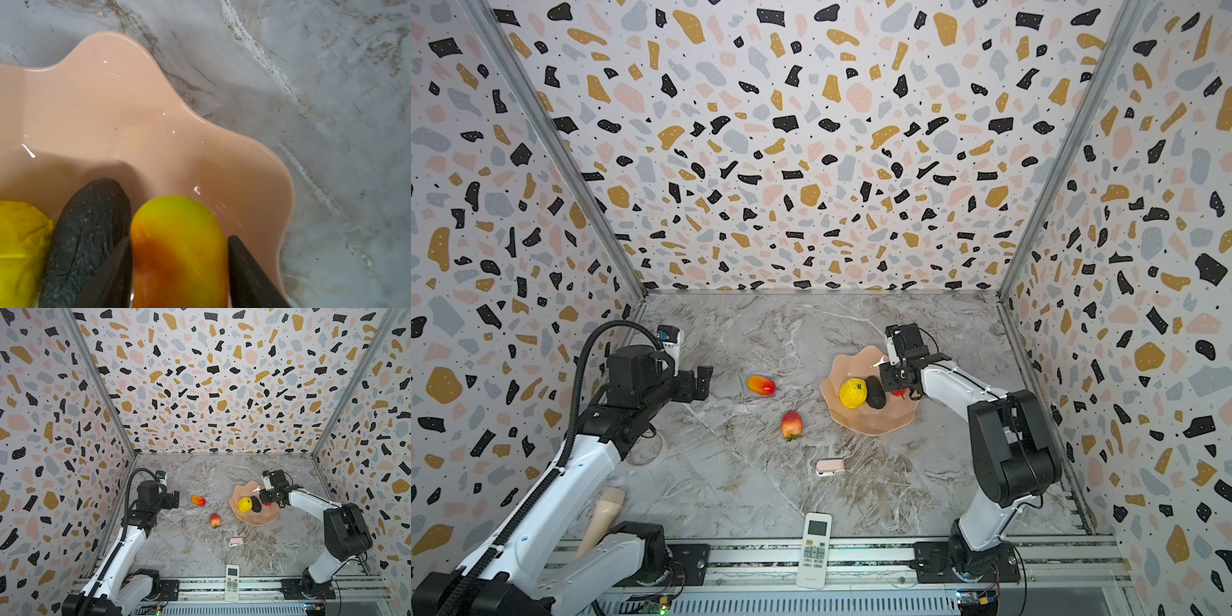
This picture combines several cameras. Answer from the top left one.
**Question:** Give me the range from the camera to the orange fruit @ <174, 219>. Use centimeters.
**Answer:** 8.4

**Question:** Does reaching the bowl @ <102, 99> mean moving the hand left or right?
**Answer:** left

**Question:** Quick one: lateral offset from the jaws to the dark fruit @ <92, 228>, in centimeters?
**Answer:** left by 4.7

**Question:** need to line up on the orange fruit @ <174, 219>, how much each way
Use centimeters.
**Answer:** left by 0.2, up by 2.0

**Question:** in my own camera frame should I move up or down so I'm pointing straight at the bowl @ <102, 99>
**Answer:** up

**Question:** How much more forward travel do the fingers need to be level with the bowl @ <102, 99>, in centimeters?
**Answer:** 5.0

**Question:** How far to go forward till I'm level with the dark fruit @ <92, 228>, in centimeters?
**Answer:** 1.2

